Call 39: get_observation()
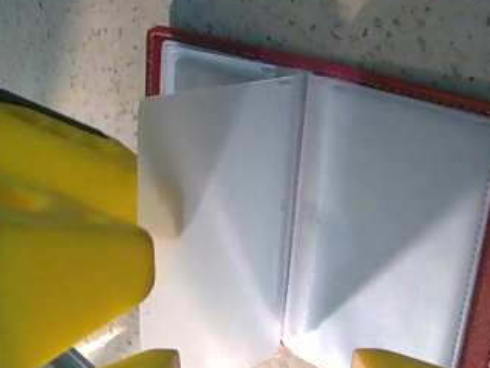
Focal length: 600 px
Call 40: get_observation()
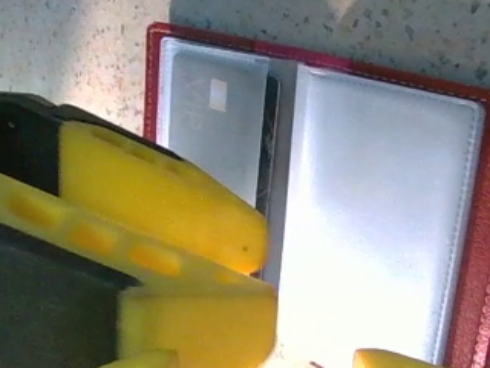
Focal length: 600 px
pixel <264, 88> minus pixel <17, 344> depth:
9.7 cm
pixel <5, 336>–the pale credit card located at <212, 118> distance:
13.1 cm
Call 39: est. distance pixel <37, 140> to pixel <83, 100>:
13.6 cm
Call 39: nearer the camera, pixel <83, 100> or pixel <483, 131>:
pixel <483, 131>
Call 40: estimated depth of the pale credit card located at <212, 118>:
21.5 cm
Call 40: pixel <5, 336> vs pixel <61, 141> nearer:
pixel <5, 336>
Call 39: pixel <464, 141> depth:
14.7 cm
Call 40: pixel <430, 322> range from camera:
16.5 cm
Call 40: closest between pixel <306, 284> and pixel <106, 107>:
pixel <306, 284>
